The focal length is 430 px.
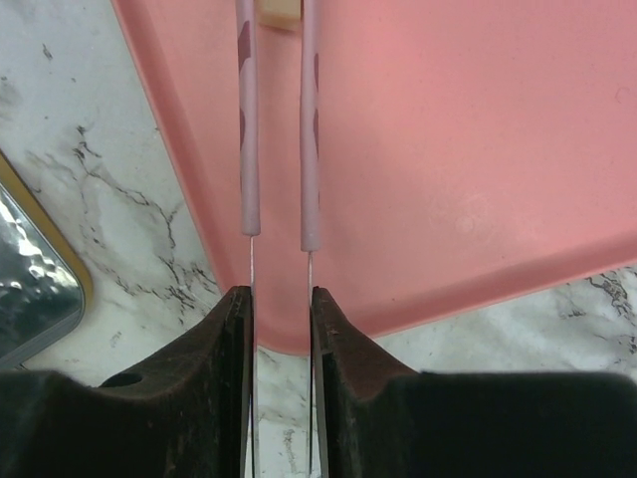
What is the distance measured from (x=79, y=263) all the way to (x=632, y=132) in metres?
0.25

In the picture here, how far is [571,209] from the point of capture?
0.637ft

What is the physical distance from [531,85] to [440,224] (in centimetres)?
6.7

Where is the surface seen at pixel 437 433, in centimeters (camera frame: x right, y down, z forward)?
(0.9, 1.4, 3.2)

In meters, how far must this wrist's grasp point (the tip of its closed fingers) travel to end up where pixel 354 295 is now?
0.06

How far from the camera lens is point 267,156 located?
18.4cm

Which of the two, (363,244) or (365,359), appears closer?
(365,359)

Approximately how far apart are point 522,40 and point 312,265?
0.410 ft

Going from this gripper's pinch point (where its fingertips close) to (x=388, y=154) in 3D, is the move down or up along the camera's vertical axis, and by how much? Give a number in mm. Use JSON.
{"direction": "up", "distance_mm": 56}

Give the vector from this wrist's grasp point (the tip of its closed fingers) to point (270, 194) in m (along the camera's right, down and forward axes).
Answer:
(-0.009, -0.039, 0.040)

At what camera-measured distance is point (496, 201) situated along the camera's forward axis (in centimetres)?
19.2

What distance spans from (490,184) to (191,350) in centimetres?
15.1

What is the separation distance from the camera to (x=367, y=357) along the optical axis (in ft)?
0.28

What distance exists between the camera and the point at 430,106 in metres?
0.18

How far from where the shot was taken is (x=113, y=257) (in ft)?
0.64

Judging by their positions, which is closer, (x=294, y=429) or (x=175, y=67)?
(x=175, y=67)

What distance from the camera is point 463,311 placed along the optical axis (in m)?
0.20

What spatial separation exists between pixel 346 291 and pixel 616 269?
0.12 m

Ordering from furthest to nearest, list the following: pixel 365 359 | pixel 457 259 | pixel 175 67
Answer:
pixel 457 259, pixel 175 67, pixel 365 359

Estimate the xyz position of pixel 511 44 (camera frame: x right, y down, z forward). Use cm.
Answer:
(7.7, -7.8, 17.7)

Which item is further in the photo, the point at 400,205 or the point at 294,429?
the point at 294,429

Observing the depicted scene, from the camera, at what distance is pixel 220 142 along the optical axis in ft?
0.60

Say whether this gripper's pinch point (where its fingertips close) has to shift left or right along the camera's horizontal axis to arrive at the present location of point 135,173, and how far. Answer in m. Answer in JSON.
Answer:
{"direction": "left", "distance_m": 0.068}

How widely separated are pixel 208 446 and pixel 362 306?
0.432 feet

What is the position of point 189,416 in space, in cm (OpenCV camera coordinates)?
(-2.0, 2.7, 6.5)

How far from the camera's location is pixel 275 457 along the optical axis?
0.729 ft

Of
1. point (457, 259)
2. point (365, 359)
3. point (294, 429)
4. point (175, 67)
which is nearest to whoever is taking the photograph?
point (365, 359)
